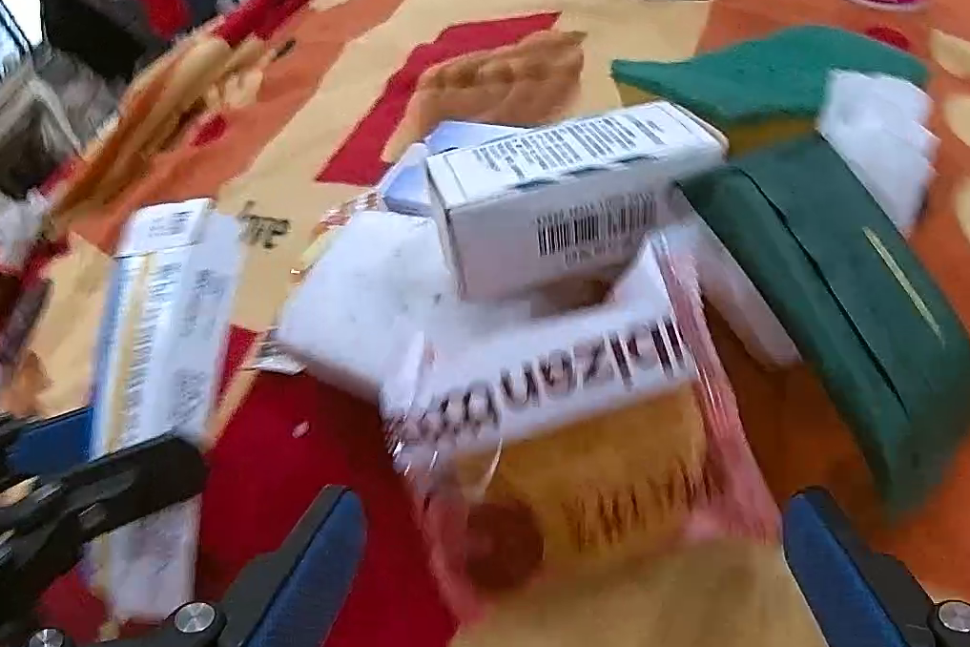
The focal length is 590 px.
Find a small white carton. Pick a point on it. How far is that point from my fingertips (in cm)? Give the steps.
Where the fingertips would meet: at (570, 499), depth ≈ 12.9 cm
Small white carton: at (550, 203), depth ≈ 13.0 cm
Forward = object depth − fingertip depth = 13.0 − 12.9 = 0.1 cm
Right of the fingertips ≈ -0.4 cm
Down from the fingertips ≈ -6.6 cm
Total distance = √(forward² + right² + down²) = √(0.1² + (-0.4)² + (-6.6)²) = 6.6 cm
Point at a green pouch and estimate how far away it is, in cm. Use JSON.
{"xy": [836, 281], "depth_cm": 11.8}
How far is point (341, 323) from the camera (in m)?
0.16
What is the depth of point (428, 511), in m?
0.12
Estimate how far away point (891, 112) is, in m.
0.13
